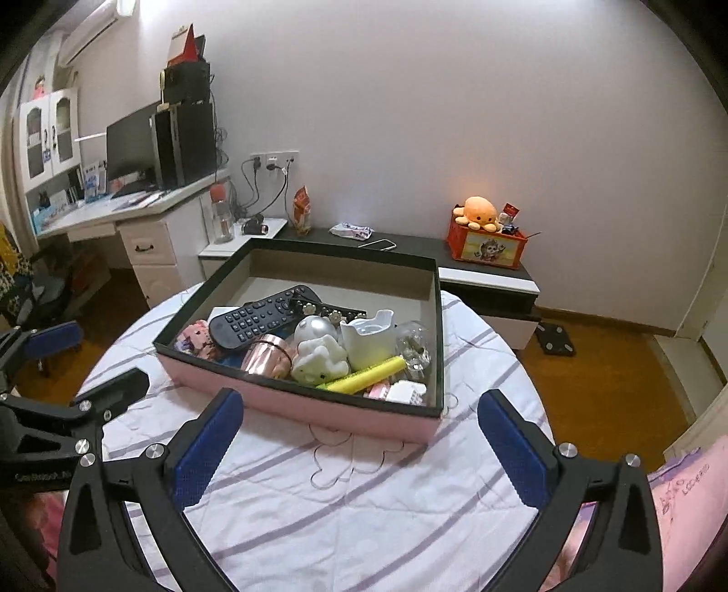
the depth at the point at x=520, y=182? 107.5 cm
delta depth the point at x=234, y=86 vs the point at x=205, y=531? 75.7 cm
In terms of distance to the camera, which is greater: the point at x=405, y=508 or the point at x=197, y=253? the point at x=197, y=253
